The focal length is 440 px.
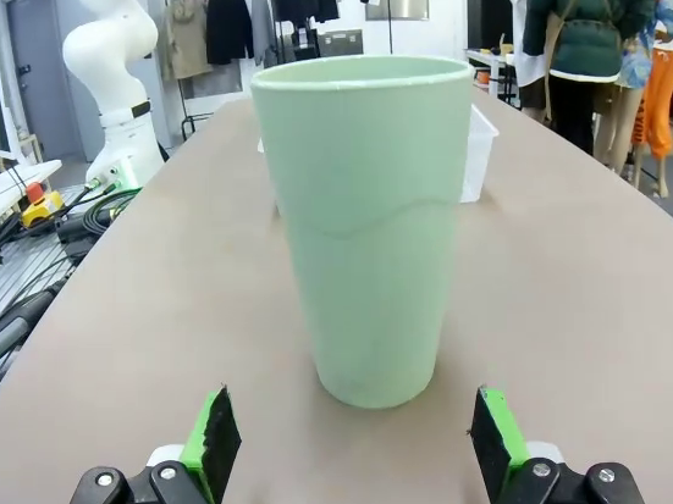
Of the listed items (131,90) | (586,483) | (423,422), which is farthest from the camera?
(131,90)

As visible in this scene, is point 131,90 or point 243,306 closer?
point 243,306

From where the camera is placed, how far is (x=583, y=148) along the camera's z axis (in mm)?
1792

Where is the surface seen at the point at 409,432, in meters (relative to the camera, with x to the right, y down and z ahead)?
(0.036, 0.089, 0.204)

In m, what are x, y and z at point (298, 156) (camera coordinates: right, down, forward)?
(-0.013, -0.032, 0.145)

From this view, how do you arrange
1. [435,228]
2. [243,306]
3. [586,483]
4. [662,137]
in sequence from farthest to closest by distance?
[662,137] > [243,306] > [435,228] > [586,483]

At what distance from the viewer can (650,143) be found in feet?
7.20

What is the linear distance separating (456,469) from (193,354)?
0.557ft

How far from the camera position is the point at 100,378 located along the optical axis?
0.812 feet

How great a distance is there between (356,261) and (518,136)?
533 mm

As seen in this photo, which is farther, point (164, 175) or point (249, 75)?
point (249, 75)

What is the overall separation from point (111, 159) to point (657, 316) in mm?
941

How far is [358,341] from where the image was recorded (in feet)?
0.62

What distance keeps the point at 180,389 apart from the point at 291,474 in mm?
89

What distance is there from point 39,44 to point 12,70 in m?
0.37

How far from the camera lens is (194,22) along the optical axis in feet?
10.92

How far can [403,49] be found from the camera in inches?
145.96

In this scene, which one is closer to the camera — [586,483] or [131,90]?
[586,483]

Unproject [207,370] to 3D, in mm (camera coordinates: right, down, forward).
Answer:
(-77, 70, 251)

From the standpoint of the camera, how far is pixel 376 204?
14.8 cm

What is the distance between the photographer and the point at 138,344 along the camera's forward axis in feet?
0.90

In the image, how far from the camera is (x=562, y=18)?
150.4 centimetres

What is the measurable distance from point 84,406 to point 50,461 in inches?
1.69
